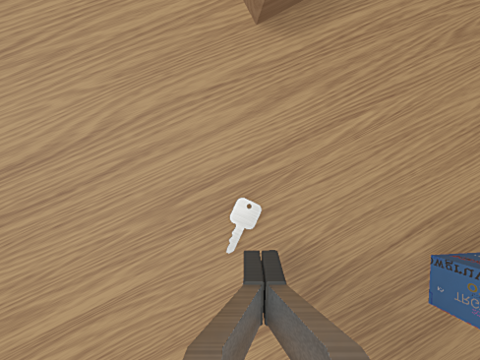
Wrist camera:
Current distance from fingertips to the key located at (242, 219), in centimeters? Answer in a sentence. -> From the end effector fingertips to the key located at (242, 219) it is 4.2 centimeters.
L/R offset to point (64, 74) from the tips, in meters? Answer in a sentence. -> The left/right displacement of point (64, 74) relative to the tool tip is 0.122 meters to the left.
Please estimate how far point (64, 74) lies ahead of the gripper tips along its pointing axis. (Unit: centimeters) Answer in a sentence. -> Point (64, 74) lies ahead of the gripper tips, along the gripper axis, by 4.9 centimeters.
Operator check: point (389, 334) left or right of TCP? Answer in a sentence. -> Compared with the jaws, point (389, 334) is off to the right.
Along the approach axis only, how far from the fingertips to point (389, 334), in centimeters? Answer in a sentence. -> In the pointing direction, the distance still to close between the jaws and point (389, 334) is 3.4 centimeters.
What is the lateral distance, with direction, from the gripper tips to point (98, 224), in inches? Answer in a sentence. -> Centering the tool tip on point (98, 224) calls for a sideways translation of 4.2 inches to the left.
